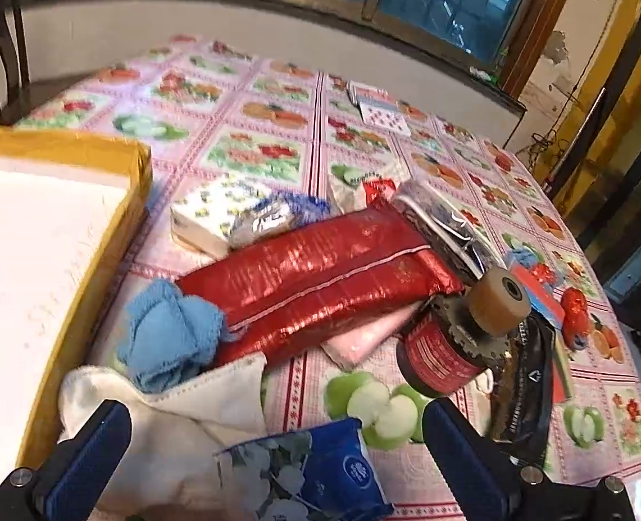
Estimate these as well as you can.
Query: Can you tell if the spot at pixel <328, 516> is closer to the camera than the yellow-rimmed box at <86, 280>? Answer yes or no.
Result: Yes
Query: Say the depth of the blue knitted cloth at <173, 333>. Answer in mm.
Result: 133mm
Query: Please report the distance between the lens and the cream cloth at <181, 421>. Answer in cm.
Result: 13.3cm
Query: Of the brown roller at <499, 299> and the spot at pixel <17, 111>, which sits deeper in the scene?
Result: The spot at pixel <17, 111>
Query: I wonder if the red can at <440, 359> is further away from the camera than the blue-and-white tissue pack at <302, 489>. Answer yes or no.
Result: Yes
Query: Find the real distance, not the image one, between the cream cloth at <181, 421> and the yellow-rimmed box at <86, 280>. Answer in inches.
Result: 3.2in
